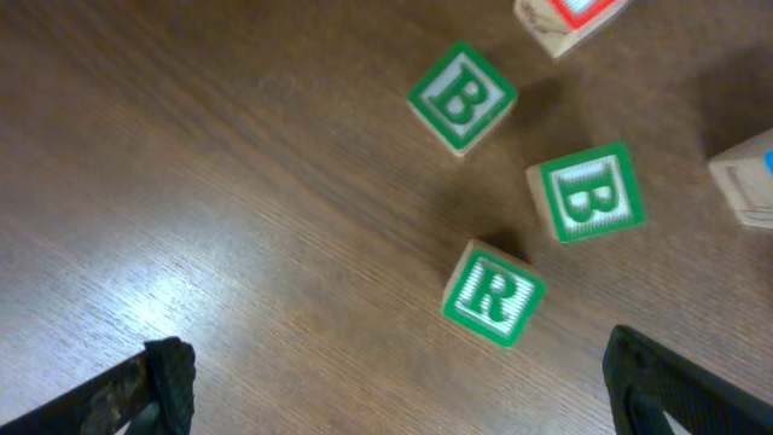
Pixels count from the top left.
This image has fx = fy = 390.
**Question:** Which is nearer to bumping into the bottom border of the picture: the green-faced cube at 463,98 or the green-faced block at 583,185?
(1) the green-faced block
(2) the green-faced cube
**Answer:** (1)

**Question:** A point further along the ray from the green-faced cube at 463,98 past the green-faced block at 583,185 lies on which side of the green-faced block at 583,185, left or right?
(1) right
(2) left
**Answer:** (1)

**Question:** To slide the green-faced block at 583,185 away from the centre of the photo, which side of it should I push, right or left?
(1) right
(2) left
**Answer:** (2)

